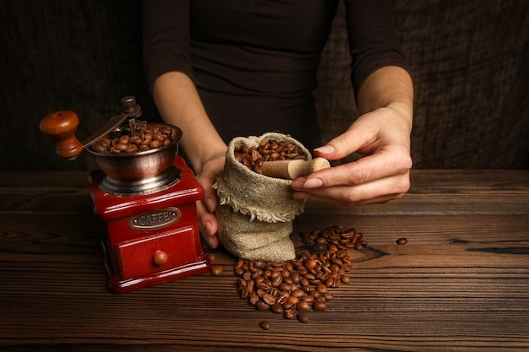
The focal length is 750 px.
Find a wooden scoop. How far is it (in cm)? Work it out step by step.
Location: (293, 168)
Edges: (261, 170), (329, 165)
Apparent span = sqrt((329 - 261)^2 + (170 - 165)^2) = 68 px
Real span: about 6.7 cm
Distance from the camera = focal length * real span / apparent span = 750 * 6.7 / 68 = 73.9 cm
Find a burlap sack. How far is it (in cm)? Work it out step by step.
Location: (257, 207)
Edges: (248, 138), (264, 259)
Apparent span = sqrt((264 - 248)^2 + (259 - 138)^2) = 122 px
Real span: about 12.4 cm
Distance from the camera = focal length * real span / apparent span = 750 * 12.4 / 122 = 76.2 cm
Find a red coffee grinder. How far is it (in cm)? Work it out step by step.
Location: (139, 201)
Edges: (73, 111), (177, 277)
Apparent span = sqrt((177 - 73)^2 + (277 - 111)^2) = 196 px
Real span: about 19.2 cm
Distance from the camera = focal length * real span / apparent span = 750 * 19.2 / 196 = 73.5 cm
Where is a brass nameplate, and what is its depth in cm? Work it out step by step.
Location: (155, 219)
Edges: (128, 224), (181, 213)
Apparent span = sqrt((181 - 128)^2 + (224 - 213)^2) = 54 px
Real span: about 5.3 cm
Distance from the camera = focal length * real span / apparent span = 750 * 5.3 / 54 = 73.6 cm
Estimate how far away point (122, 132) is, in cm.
73.6
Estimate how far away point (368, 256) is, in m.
0.797
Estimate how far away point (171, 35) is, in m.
0.976
